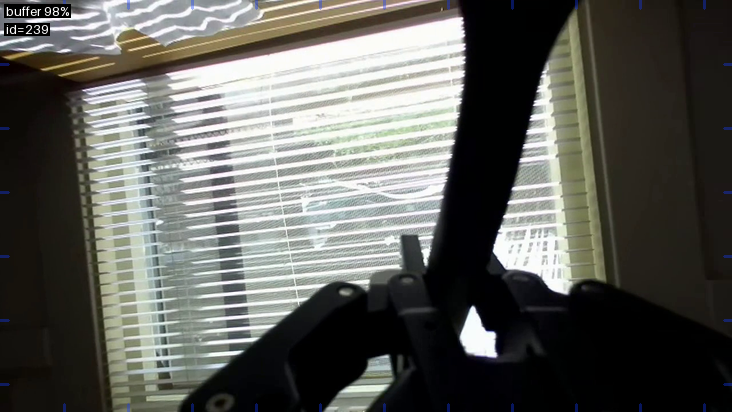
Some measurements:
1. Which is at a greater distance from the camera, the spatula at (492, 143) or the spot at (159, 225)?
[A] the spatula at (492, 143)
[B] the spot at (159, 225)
B
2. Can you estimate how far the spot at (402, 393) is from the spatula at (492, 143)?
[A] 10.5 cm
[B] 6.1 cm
B
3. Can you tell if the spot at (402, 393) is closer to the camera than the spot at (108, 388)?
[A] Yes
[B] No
A
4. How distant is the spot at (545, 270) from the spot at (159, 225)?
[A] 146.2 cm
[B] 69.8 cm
B
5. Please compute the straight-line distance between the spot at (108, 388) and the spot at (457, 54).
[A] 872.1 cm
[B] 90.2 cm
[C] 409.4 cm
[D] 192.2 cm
B
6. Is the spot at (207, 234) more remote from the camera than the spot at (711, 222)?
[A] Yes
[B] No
A
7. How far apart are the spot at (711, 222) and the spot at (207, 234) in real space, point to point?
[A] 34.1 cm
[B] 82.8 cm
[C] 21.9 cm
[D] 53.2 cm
B
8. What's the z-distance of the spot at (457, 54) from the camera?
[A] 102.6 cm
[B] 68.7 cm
B
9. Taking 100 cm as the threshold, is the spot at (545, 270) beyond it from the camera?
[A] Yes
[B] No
B
